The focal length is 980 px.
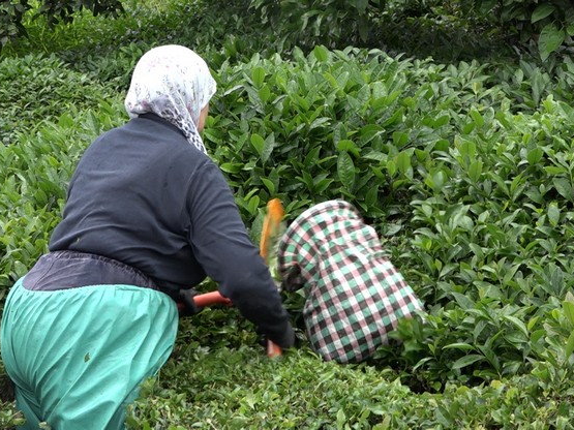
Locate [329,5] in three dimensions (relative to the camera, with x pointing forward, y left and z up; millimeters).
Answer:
(5689, -246, 1219)

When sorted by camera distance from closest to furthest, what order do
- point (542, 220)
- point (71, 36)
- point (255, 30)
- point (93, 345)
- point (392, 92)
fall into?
point (93, 345) < point (542, 220) < point (392, 92) < point (255, 30) < point (71, 36)

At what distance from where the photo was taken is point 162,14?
28.7 ft

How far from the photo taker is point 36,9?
944 cm

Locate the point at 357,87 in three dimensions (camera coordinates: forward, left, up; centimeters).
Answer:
(457, -33, 60)

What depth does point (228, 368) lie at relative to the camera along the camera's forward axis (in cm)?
316

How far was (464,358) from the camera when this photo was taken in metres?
3.19

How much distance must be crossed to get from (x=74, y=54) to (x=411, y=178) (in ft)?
13.6

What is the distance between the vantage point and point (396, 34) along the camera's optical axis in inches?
254

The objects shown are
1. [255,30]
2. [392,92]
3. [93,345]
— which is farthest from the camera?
[255,30]

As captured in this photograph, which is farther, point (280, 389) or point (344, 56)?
point (344, 56)

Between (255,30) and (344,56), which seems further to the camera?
(255,30)

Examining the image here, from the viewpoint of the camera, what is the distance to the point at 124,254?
3.04 m

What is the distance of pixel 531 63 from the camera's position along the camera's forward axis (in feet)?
17.8

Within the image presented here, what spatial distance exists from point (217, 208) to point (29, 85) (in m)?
3.81

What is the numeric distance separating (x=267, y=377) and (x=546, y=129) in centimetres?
174

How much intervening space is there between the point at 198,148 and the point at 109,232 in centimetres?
41

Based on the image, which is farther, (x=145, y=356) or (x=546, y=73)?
(x=546, y=73)

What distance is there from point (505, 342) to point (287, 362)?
2.33 feet

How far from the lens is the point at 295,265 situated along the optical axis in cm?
356

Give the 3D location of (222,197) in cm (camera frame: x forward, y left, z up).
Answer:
(303, 20, 5)

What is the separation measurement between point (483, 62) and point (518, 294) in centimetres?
260

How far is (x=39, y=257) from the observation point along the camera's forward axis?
3.41 meters
